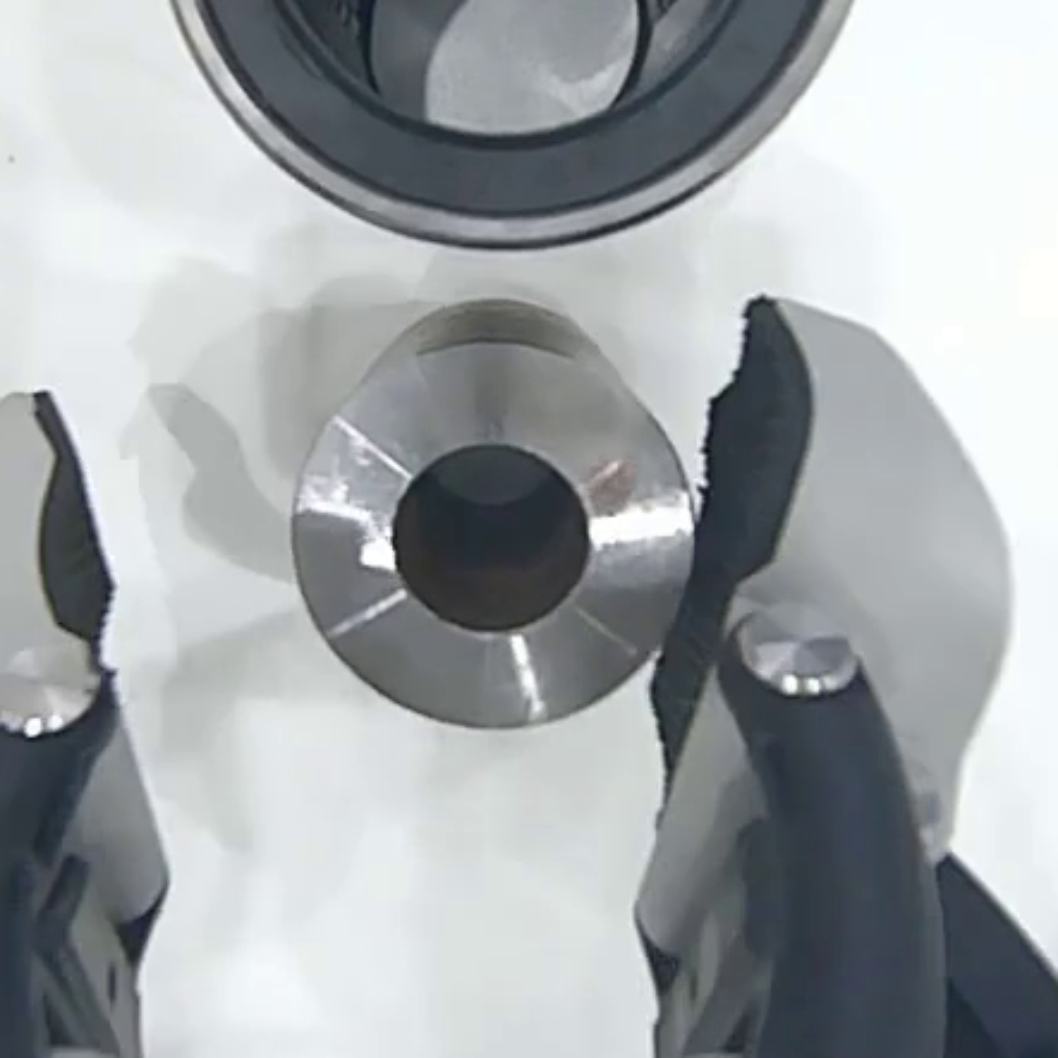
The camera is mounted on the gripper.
- 60 mm: is the short silver metal cylinder located at (489, 515) wider than that?
- Nope
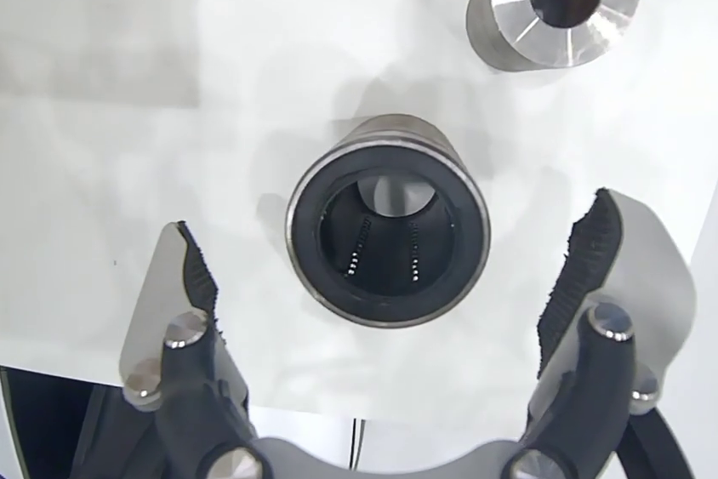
- 95 mm: is the metal cylinder located at (386, 220) wider than that?
- Nope
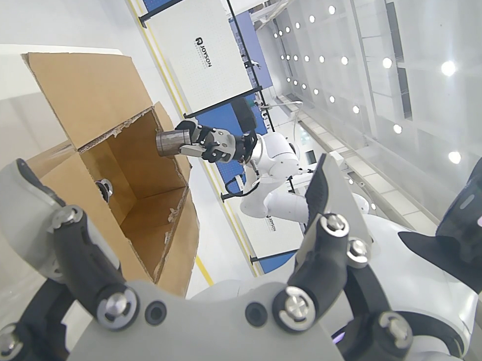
- 30 mm: is the cylinder wider than that?
- Yep
